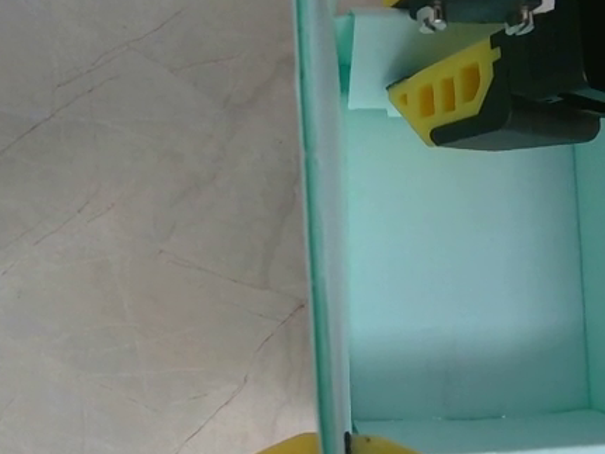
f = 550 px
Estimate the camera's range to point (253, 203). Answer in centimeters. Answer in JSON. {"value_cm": 21.8}
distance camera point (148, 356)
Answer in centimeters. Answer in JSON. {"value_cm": 20.3}
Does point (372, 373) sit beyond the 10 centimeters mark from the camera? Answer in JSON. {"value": true}
